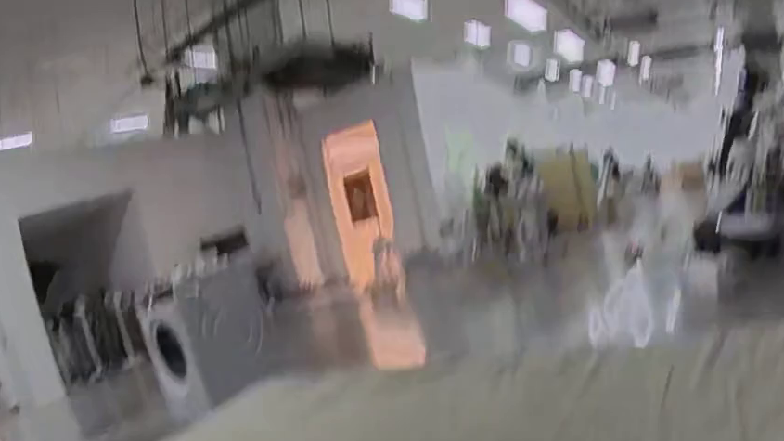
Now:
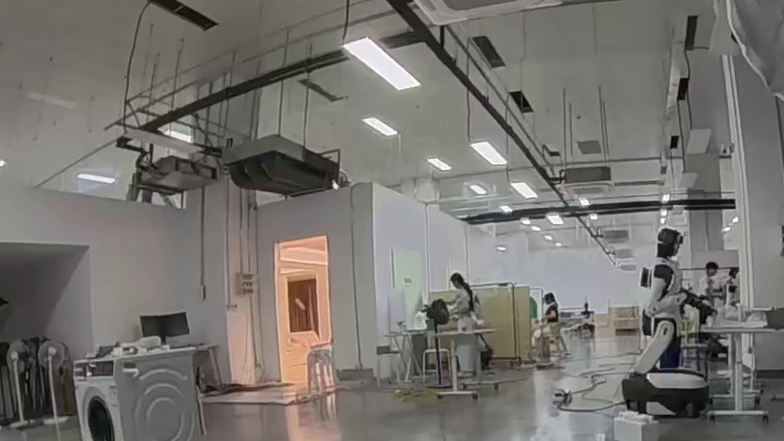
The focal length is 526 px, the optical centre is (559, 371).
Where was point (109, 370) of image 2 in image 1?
[169, 298]
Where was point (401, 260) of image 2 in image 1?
[452, 136]
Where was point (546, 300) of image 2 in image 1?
[606, 160]
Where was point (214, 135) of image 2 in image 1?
[239, 49]
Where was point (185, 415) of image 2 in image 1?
[252, 324]
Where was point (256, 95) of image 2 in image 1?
[273, 0]
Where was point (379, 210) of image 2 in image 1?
[421, 90]
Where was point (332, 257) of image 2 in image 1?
[382, 143]
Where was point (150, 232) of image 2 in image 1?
[193, 159]
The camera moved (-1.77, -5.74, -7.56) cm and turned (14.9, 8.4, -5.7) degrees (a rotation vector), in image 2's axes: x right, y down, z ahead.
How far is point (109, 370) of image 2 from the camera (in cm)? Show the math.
In image 1: (169, 298)
Lens distortion: too large to triangulate
Depth ≈ 212.6 cm
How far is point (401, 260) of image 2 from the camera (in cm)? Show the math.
In image 1: (452, 136)
Lens distortion: too large to triangulate
Depth ≈ 780.1 cm
